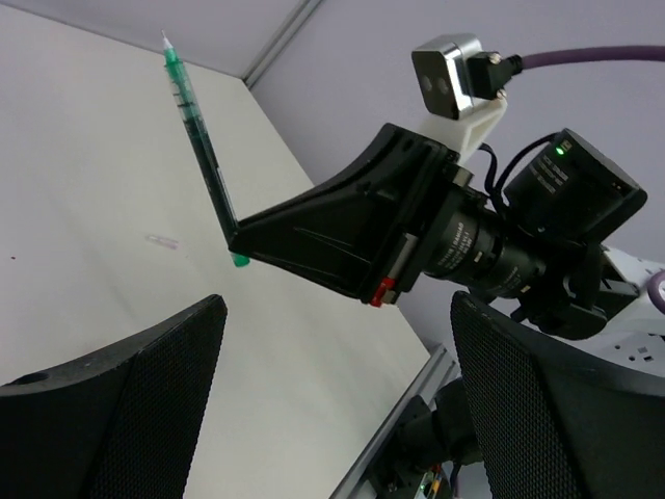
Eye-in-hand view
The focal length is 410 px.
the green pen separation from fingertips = 12 centimetres.
